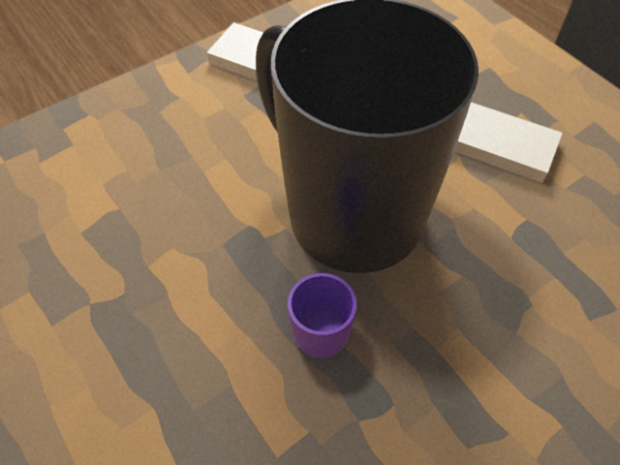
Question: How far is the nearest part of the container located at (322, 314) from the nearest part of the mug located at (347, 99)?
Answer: 1.9 cm

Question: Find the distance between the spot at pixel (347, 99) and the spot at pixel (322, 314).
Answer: 11.4 cm

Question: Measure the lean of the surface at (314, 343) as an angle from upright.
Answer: 3°

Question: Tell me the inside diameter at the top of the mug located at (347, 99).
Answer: 8.2 cm

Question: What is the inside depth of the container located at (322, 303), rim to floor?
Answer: 2.7 cm

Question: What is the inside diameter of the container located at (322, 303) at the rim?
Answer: 2.8 cm

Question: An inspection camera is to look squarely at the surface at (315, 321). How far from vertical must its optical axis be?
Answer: 0°

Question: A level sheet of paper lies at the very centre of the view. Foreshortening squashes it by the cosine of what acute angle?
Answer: 34°

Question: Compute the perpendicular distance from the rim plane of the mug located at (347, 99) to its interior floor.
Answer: 10.8 cm

